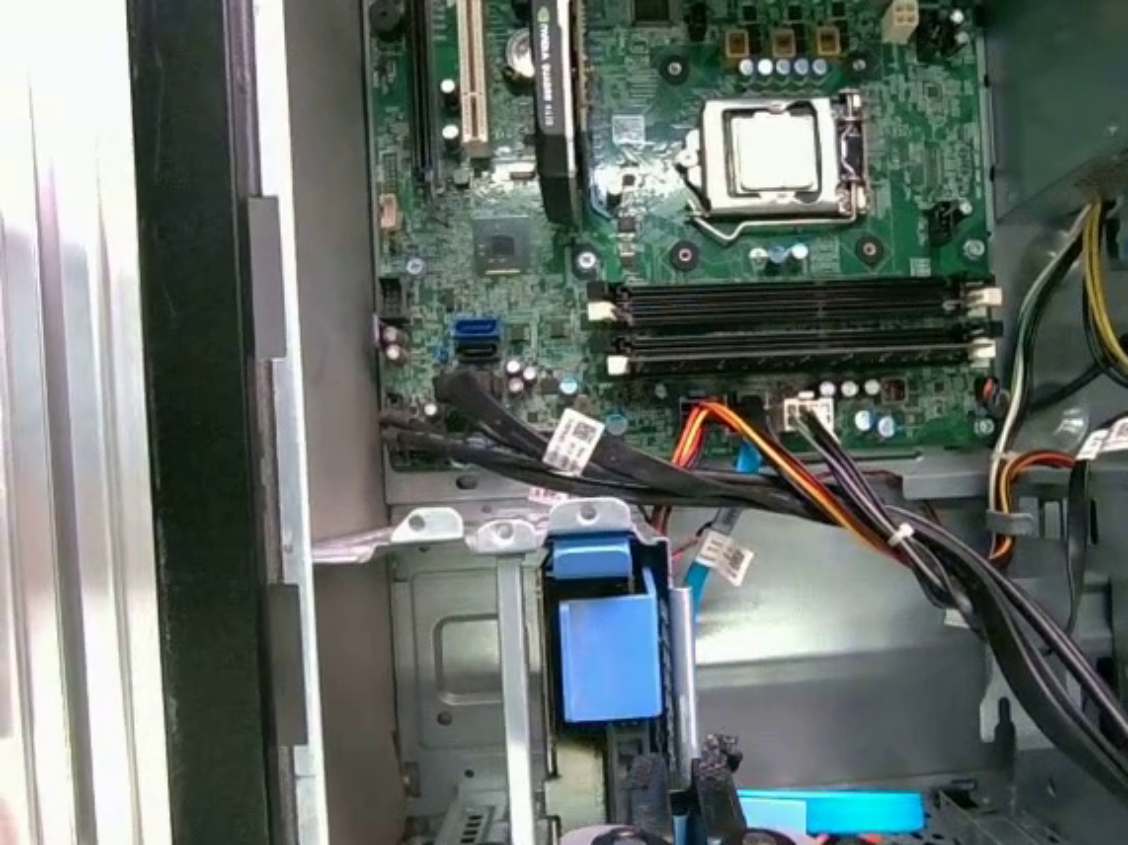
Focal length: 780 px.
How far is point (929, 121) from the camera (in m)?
0.316
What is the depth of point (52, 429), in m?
0.313
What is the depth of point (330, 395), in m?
0.237
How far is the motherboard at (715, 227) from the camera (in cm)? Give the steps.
Actual size ≈ 24.3 cm
Opposite edges: (378, 227), (986, 227)
Apparent size = 986 - 378 = 608 px
Depth = focal length * actual size / apparent size = 780 * 24.3 / 608 = 31.2 cm
